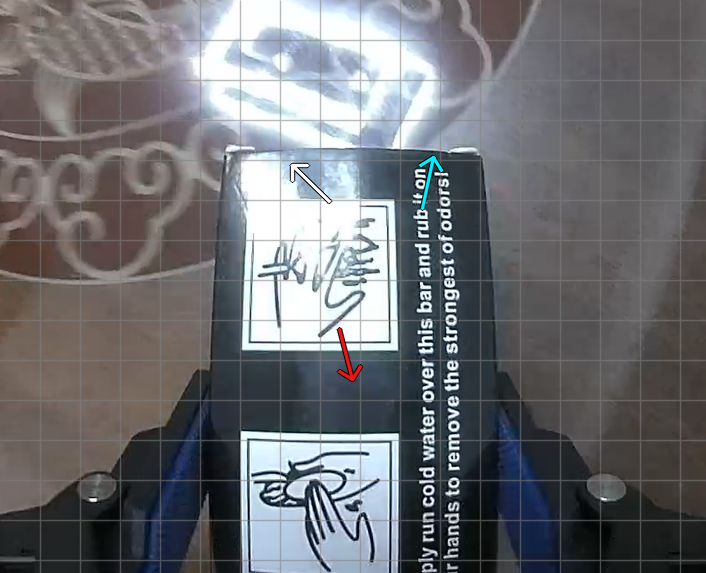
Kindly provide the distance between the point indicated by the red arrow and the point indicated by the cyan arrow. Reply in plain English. About 0.049m, straight-line.
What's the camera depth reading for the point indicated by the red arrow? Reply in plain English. That's 0.099m.
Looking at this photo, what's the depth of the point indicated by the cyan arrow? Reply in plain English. Approximately 0.110m.
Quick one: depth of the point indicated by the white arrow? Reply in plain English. Estimated at 0.110m.
